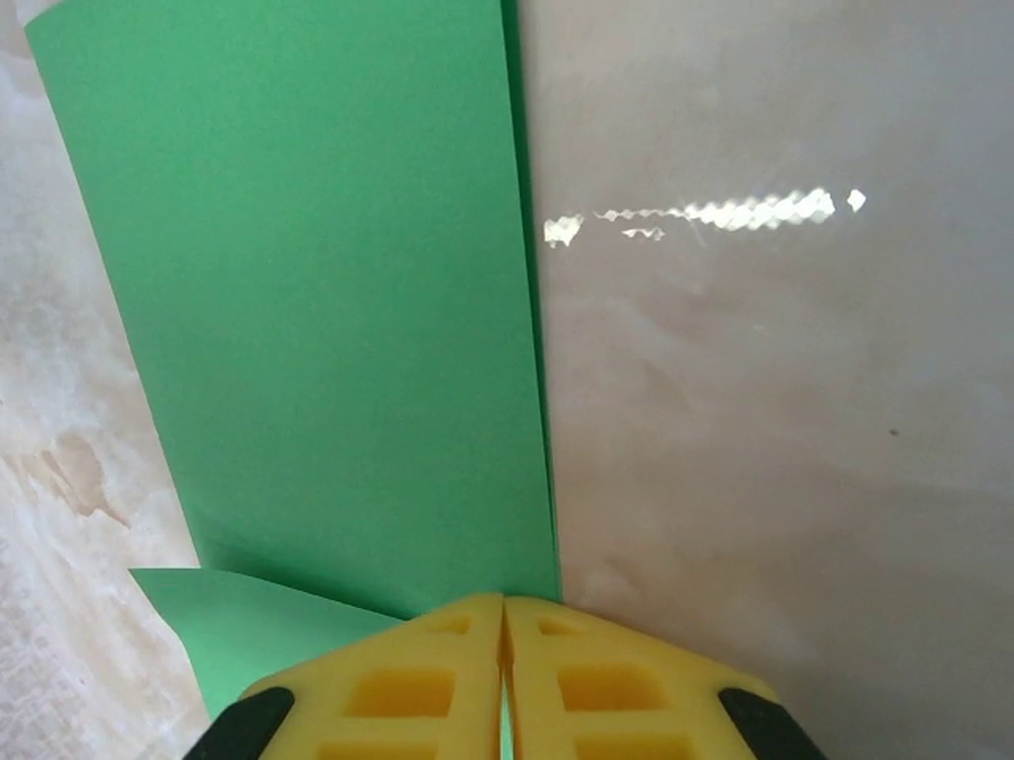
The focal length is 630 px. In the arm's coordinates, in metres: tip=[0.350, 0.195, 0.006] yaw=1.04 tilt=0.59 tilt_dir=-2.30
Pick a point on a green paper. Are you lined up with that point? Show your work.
Green paper: pixel (297, 167)
Spot straight below the gripper: (512, 621)
Gap right in the picture ≈ -0.034 m
Gap up in the picture ≈ 0.065 m
Picture right, in the arm's axes = (cos(yaw), sin(yaw)) = (cos(1.04), sin(1.04)) = (0.506, 0.862)
Picture up, in the arm's axes = (-sin(yaw), cos(yaw)) = (-0.862, 0.506)
Move = gap right * picture right + gap up * picture up = -0.034 * (0.506, 0.862) + 0.065 * (-0.862, 0.506) = (-0.073, 0.004) m
New position = tip + move = (0.350, 0.195) + (-0.073, 0.004) = (0.277, 0.199) m
Length of the move = sqrt((-0.073)^2 + 0.004^2) = 0.073 m
Lined up (within 0.02 m)? 0.073 >= 0.02, so no
